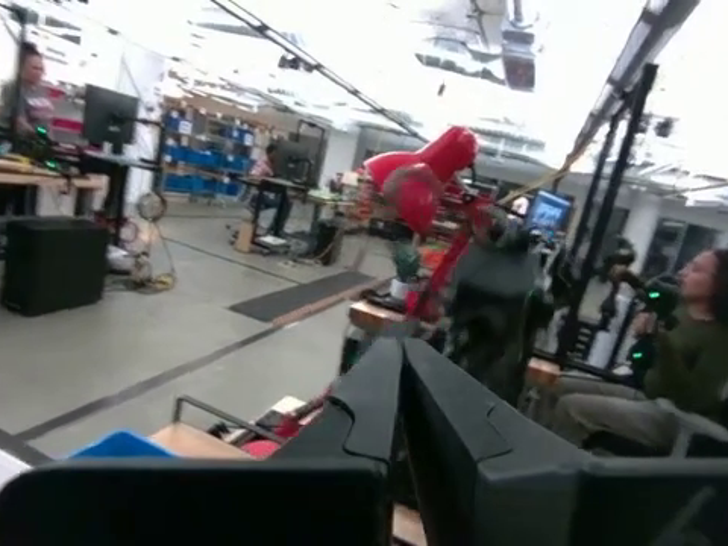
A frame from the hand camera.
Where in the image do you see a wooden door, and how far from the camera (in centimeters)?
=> wooden door not found
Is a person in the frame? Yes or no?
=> yes
